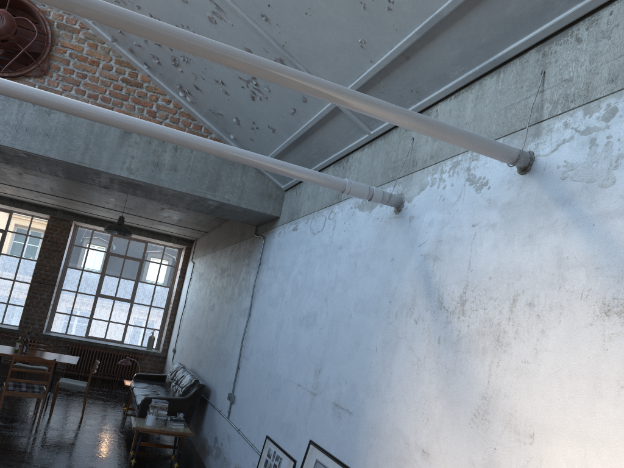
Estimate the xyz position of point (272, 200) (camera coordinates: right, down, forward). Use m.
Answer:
(-0.51, -0.43, 6.92)

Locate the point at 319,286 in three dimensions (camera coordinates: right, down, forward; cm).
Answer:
(7, 49, 508)

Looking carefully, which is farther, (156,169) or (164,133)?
(156,169)

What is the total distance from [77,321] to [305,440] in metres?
11.6

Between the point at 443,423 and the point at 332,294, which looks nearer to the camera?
the point at 443,423

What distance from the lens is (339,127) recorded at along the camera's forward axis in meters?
4.88

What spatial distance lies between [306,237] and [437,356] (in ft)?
9.39

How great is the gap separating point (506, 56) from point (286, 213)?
4004 millimetres

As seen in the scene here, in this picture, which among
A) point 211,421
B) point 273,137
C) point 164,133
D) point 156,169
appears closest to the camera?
point 164,133

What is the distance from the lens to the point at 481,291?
285 cm

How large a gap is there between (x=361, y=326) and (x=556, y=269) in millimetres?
1879

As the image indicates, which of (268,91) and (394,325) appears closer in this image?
(394,325)

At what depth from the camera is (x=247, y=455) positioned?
5874 mm

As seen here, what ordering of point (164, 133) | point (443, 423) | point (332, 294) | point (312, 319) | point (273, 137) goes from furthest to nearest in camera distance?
point (273, 137) > point (312, 319) > point (332, 294) > point (164, 133) > point (443, 423)

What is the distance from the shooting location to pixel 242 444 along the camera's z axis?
6158 millimetres

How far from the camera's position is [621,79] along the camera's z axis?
231cm

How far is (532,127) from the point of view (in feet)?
9.11

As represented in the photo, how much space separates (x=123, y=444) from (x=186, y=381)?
4.06 ft

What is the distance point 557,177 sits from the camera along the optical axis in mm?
2527

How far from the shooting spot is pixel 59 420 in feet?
27.8

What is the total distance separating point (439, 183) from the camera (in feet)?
11.5

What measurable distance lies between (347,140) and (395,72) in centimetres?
125

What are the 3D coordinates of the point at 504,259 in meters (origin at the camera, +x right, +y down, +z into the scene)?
(0.98, 0.13, 2.74)
